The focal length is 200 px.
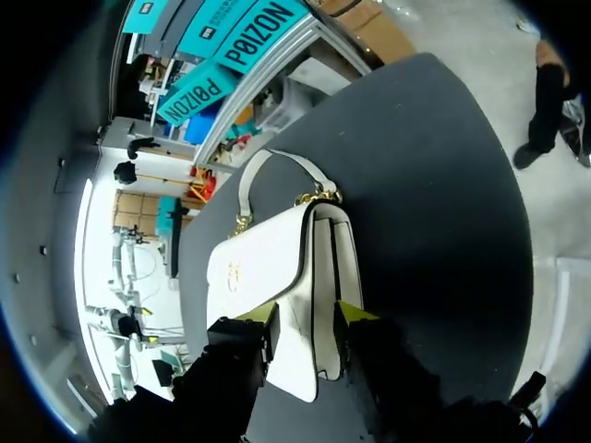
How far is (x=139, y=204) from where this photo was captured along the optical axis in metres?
2.476

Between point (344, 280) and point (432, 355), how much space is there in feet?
0.285

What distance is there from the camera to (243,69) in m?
0.508

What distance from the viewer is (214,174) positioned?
125.71 inches

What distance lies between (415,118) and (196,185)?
3.814 m

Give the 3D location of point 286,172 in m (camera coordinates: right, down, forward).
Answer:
(-0.023, -0.068, 0.228)

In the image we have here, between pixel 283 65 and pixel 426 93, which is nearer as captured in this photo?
pixel 426 93

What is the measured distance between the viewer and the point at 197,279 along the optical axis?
1.731 ft

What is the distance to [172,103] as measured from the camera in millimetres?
531

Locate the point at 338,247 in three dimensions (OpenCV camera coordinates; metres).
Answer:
(0.023, 0.014, 0.139)

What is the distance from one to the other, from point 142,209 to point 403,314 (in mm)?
3790

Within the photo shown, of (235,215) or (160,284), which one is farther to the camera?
(160,284)

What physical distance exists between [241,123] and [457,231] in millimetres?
2139

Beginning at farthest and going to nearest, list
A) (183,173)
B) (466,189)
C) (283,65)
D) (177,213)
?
(183,173) → (177,213) → (283,65) → (466,189)

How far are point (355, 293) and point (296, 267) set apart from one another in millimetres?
49

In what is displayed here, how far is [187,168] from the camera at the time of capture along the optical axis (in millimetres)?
3175

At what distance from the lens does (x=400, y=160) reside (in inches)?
5.00

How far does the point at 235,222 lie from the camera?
32.7cm

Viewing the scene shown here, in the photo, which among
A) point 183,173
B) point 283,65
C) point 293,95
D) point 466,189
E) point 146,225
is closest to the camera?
point 466,189

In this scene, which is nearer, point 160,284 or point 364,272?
point 364,272

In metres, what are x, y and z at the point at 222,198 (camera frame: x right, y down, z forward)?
(-0.184, -0.066, 0.398)

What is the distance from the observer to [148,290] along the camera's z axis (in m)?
2.239

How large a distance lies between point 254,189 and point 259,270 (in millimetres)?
169
